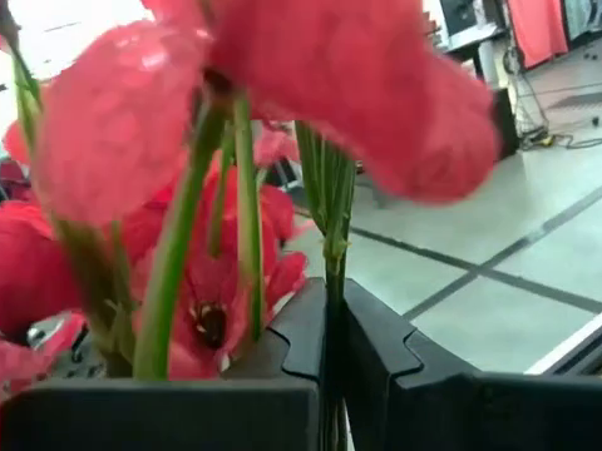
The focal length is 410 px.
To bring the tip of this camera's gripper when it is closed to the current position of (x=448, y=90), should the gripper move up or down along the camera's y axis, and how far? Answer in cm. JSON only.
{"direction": "up", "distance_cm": 3.8}

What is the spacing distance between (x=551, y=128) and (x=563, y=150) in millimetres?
649

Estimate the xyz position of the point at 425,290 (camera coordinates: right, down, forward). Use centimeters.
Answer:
(65.4, 34.0, 214.0)

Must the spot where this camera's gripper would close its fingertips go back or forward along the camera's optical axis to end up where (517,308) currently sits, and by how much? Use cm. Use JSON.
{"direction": "forward", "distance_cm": 163.6}

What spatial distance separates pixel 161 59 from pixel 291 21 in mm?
20

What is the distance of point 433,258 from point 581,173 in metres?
1.251

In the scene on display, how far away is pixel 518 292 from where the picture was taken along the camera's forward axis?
1.846 m

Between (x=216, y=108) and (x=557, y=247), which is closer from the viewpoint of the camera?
(x=216, y=108)

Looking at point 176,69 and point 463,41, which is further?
point 463,41

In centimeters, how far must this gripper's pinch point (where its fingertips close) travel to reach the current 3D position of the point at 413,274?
230.8

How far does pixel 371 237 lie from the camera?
301.4 centimetres

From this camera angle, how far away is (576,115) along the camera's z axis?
12.363 feet

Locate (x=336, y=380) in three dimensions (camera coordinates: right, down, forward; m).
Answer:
(0.008, 0.034, 0.089)

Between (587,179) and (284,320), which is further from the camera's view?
(587,179)

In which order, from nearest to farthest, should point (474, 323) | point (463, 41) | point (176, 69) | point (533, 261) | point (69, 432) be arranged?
point (69, 432) < point (176, 69) < point (474, 323) < point (533, 261) < point (463, 41)

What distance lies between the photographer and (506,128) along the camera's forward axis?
343.5 cm

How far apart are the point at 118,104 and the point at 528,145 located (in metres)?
4.051

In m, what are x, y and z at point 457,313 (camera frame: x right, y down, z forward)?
(0.714, 0.406, 1.864)

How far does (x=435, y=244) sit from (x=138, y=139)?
263.8 centimetres

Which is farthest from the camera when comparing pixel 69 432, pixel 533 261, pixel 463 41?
pixel 463 41

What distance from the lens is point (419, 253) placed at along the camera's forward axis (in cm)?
252.4

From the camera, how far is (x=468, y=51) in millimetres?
3724

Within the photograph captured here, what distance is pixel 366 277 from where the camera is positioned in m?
2.479

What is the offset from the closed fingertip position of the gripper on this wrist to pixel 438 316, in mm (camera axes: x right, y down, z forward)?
(629, 404, 1784)

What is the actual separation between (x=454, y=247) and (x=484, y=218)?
14.88 inches

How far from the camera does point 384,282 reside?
235.8cm

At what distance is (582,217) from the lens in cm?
222.6
